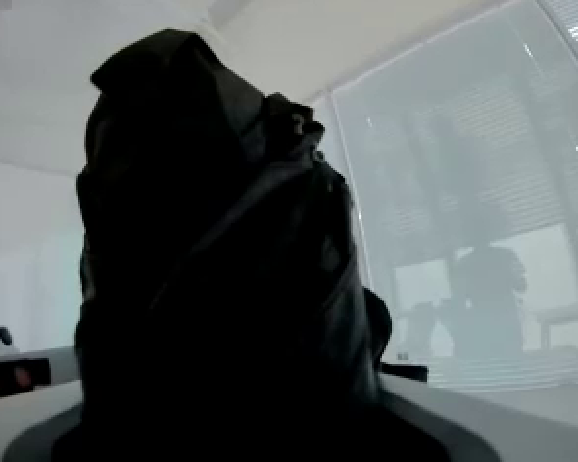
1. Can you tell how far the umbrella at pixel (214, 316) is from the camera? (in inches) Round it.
Somewhere near 3 in.
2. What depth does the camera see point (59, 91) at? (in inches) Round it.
Close to 69 in.
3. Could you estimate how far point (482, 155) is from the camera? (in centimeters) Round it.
Close to 106 cm.
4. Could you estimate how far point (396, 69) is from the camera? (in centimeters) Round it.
Its depth is about 133 cm.
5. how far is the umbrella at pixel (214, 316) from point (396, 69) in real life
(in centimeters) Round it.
Just about 160 cm.
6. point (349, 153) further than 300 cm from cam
No.
